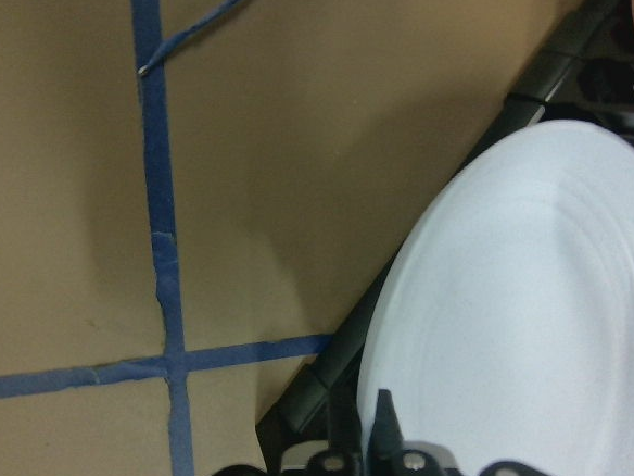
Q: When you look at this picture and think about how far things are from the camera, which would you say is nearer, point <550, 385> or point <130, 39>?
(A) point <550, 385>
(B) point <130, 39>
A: B
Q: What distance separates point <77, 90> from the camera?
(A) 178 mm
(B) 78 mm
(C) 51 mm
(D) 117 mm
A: A
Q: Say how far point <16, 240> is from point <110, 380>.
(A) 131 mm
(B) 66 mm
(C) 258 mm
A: B
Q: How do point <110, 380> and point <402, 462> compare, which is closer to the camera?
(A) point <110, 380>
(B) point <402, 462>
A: B
